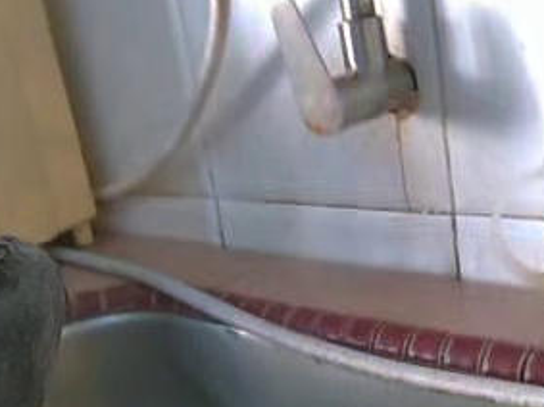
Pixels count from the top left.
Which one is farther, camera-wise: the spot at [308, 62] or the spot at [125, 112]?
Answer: The spot at [125, 112]
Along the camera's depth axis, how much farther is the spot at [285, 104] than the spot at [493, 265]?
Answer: 2.8 inches
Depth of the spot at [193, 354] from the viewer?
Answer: 18.1 inches
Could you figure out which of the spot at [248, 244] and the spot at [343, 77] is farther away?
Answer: The spot at [248, 244]
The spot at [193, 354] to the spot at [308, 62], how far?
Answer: 7.6 inches
